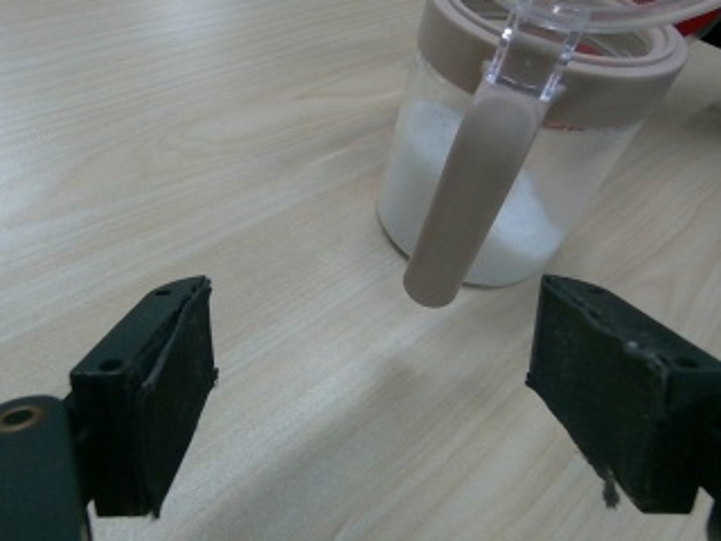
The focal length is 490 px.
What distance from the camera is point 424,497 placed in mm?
142

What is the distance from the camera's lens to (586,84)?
130 mm

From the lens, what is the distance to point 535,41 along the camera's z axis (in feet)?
0.381

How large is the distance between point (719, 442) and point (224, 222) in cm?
17.5

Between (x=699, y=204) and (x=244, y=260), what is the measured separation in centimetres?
23.9

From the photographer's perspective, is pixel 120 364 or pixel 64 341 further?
pixel 64 341

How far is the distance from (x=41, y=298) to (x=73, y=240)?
29 millimetres

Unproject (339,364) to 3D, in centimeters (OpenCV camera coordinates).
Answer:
(-0.8, 3.2, 16.6)

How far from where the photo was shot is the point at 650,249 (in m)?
0.234

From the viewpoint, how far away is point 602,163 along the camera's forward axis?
0.531 feet

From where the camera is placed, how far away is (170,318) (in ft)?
0.260

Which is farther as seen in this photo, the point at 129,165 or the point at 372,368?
the point at 129,165

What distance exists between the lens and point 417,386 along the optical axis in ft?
0.544

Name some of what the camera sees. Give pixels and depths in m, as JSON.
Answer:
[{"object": "hanging lid", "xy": [476, 179], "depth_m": 0.126}]

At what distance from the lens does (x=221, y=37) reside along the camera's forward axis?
0.307 metres

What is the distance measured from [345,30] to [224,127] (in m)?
0.147

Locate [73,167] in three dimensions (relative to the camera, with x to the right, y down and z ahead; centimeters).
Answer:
(-12.6, -4.5, 20.7)

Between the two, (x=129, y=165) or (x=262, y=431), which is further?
(x=129, y=165)
